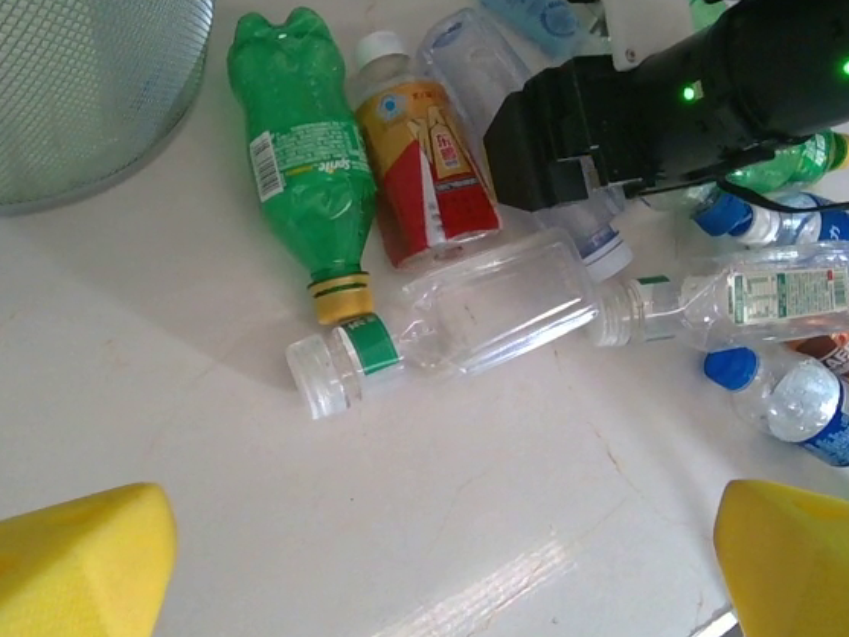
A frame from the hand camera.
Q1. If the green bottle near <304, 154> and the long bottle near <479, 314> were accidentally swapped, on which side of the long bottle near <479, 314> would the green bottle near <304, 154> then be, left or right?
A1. right

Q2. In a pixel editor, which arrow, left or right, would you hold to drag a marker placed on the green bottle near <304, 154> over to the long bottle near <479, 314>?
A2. right

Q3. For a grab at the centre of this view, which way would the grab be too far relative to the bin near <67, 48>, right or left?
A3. right

